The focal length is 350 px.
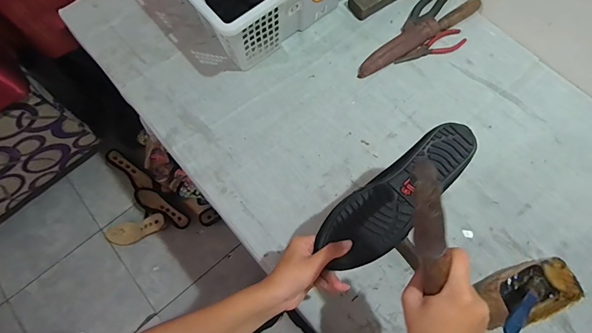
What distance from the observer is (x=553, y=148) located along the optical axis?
0.648 m

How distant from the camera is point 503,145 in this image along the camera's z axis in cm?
65.6

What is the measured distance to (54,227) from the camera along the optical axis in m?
1.336

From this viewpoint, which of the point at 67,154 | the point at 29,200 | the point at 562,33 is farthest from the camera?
the point at 29,200

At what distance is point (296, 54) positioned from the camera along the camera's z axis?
0.738 m

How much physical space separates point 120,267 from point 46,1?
3.052ft

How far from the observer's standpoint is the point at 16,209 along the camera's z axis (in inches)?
52.11

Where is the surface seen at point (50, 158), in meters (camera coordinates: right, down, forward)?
(-0.826, -0.026, 1.179)

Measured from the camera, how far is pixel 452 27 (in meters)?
0.745

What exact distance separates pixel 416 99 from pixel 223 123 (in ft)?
1.253

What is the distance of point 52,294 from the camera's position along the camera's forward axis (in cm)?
128.4

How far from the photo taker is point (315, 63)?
0.732 meters

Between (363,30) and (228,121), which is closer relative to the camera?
(228,121)

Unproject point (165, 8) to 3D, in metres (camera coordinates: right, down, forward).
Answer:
(-0.286, -0.347, 0.766)

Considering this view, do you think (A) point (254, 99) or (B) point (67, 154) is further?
(B) point (67, 154)

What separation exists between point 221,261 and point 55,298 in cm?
61.6

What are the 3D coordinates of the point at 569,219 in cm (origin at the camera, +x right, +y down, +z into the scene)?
(47.5, 9.3, 60.8)

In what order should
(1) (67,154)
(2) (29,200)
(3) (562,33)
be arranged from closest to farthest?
1. (3) (562,33)
2. (1) (67,154)
3. (2) (29,200)

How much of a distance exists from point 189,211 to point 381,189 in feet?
3.297

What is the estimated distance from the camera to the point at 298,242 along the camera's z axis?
458 mm

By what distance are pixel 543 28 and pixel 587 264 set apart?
43.4 centimetres

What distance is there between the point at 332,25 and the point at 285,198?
40.1 centimetres

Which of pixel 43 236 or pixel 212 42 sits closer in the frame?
pixel 212 42
